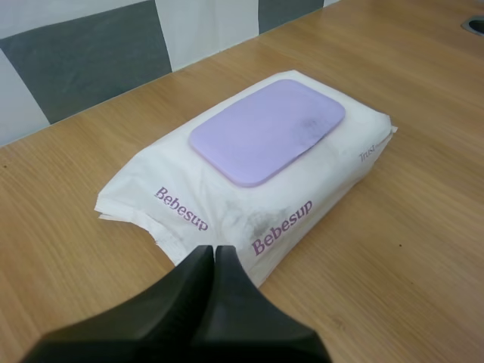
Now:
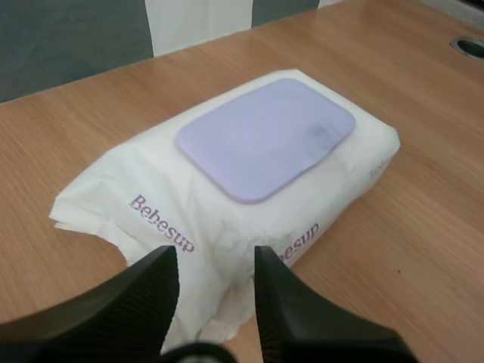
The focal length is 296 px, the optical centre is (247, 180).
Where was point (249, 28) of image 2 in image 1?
[257, 35]
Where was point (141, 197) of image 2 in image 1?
[163, 189]
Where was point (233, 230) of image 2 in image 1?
[236, 208]
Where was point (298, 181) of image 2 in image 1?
[291, 166]
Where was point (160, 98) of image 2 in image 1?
[179, 107]
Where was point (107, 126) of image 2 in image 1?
[136, 135]
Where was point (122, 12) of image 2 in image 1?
[142, 36]
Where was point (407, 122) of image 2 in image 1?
[412, 108]
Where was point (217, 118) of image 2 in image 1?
[222, 119]
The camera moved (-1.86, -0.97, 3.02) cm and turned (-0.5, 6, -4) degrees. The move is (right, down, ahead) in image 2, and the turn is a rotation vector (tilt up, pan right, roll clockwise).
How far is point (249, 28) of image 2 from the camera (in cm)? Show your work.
In image 1: (257, 35)
Lens distortion: small
With the camera's turn undone = (257, 35) rotated by (0.5, -6, 4) degrees = (236, 32)
Parallax in x = 236 - 249 = -13 px
Pixels from centre = 236 - 247 = -11 px
Depth = (focal length · move right - pixels from centre · move ahead) / parallax = (296 · (-1.86) - (-11) · 3.02) / (-13) = (-550.56 - (-33.22)) / (-13) = -517.34 / (-13) = 39.8 cm
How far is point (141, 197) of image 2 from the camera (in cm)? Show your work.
In image 1: (163, 189)
Lens distortion: small
With the camera's turn undone = (163, 189) rotated by (0.5, -6, 4) degrees = (128, 179)
Parallax in y = 179 - 197 = -18 px
Pixels from centre = 179 - 180 = -1 px
Depth = (focal length · move down - pixels from centre · move ahead) / parallax = (296 · (-0.97) - (-1) · 3.02) / (-18) = (-287.12 - (-3.02)) / (-18) = -284.1 / (-18) = 15.8 cm
